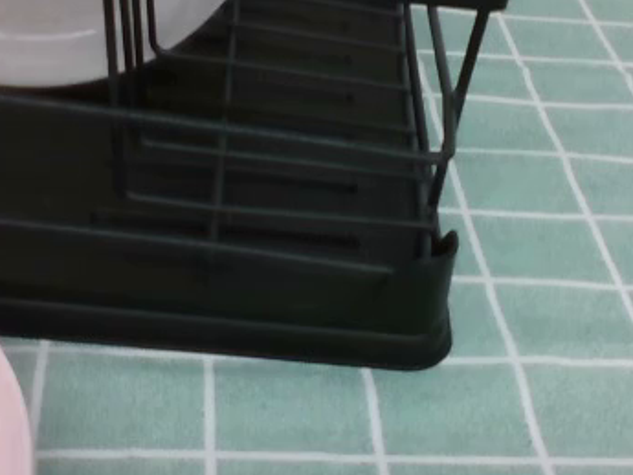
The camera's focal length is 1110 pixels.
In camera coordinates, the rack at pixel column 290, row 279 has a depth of 34.7cm.
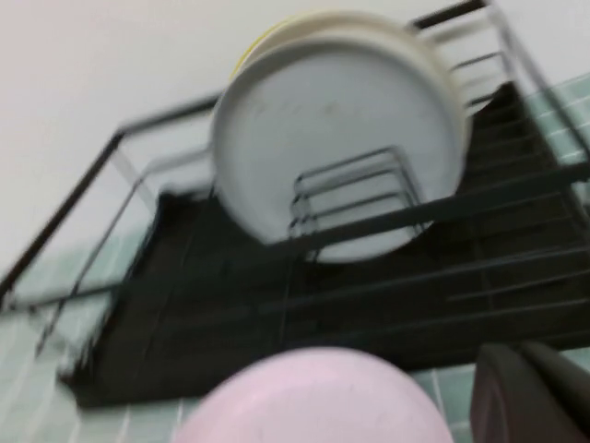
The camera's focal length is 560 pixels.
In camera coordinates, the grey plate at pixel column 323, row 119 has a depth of 44.3cm.
